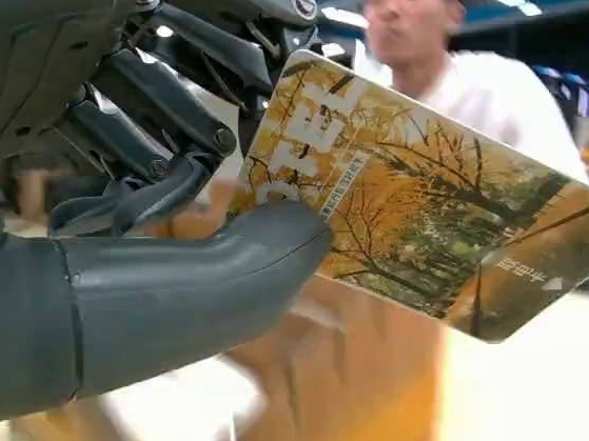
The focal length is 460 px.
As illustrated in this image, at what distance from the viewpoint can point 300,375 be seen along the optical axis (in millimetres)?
187

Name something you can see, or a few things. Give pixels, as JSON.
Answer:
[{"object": "orange card", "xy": [443, 221]}]

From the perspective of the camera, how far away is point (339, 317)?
0.198 meters

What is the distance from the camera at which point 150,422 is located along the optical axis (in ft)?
0.532

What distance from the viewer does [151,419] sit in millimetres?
164

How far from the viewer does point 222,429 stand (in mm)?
161

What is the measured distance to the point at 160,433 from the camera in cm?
15.8

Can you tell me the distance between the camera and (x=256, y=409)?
17.4cm
